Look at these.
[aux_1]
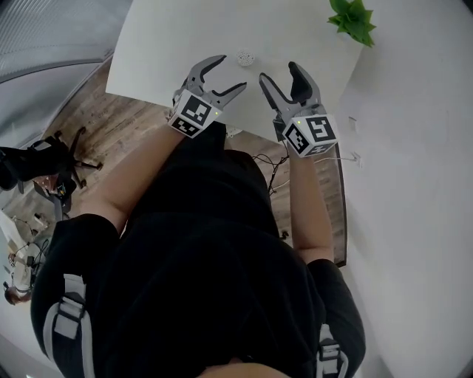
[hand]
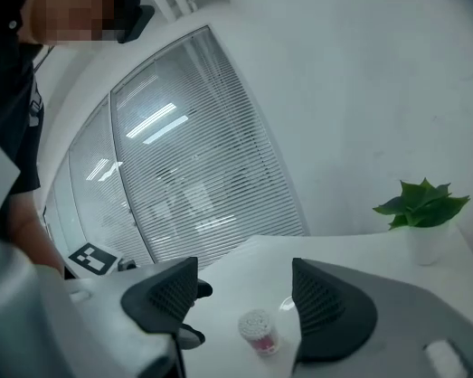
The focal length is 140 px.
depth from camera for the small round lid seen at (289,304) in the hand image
About 24.0 centimetres.
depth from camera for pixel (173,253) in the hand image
About 88.2 centimetres.
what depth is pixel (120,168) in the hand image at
About 90.5 centimetres.
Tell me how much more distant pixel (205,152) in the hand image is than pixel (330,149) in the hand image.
About 16.5 centimetres.
